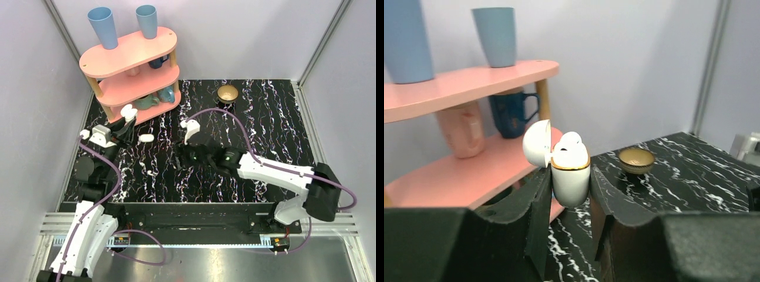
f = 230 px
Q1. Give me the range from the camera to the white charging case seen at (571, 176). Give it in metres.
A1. 0.123 m

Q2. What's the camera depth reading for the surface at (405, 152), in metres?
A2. 0.579 m

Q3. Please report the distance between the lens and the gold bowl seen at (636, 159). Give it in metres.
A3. 0.736 m

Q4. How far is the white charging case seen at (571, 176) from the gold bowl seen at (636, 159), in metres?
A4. 0.648 m

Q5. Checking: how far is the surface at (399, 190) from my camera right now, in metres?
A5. 0.382 m

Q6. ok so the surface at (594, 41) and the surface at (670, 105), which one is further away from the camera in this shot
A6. The surface at (670, 105)

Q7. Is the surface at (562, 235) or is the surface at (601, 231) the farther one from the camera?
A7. The surface at (562, 235)

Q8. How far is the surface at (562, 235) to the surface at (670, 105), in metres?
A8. 0.665 m

